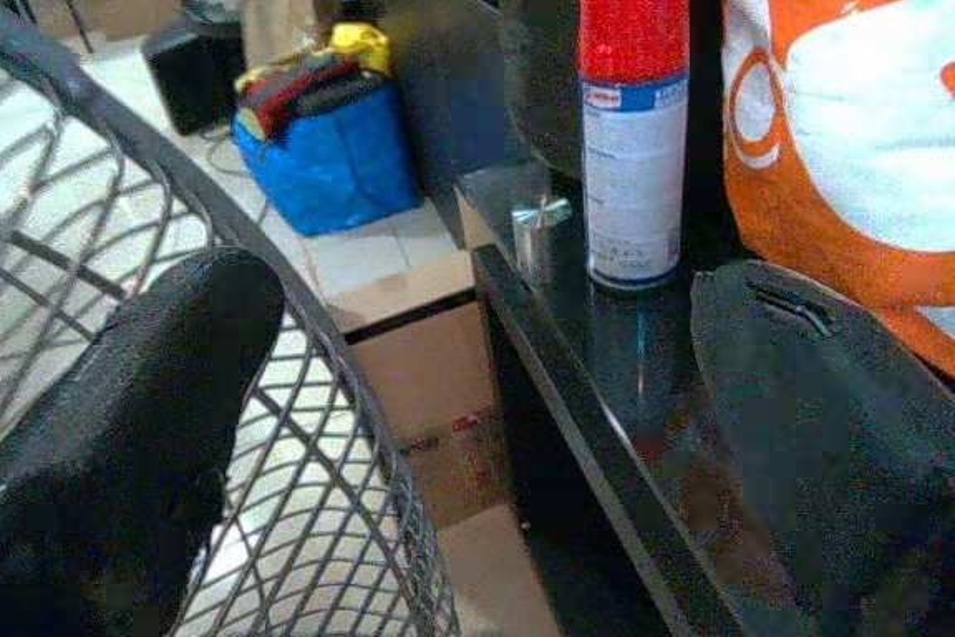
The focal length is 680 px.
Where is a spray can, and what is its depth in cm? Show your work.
Pixel: (635, 115)
Edge pixels: (581, 121), (687, 121)
Apparent size = 687 - 581 = 106 px
True size ≈ 5.7 cm
Depth = focal length * true size / apparent size = 680 * 5.7 / 106 = 36.6 cm
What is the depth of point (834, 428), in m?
0.069
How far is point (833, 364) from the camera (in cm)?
7.0
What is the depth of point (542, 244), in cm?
46.5
